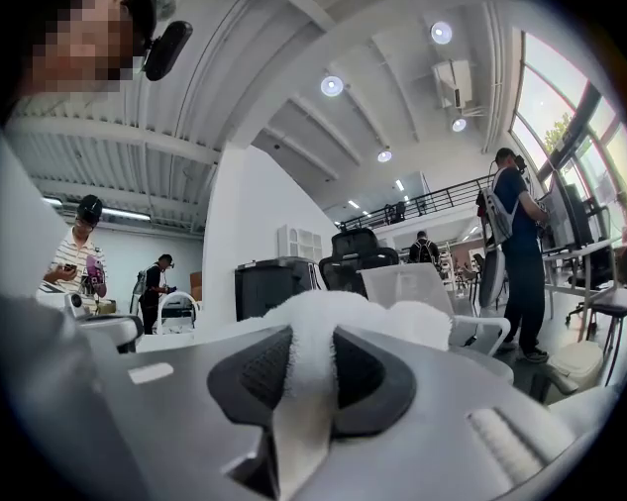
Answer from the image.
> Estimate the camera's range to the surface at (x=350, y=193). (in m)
6.60 metres
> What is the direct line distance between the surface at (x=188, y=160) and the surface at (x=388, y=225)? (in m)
6.35 metres
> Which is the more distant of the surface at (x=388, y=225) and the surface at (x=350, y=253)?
the surface at (x=388, y=225)
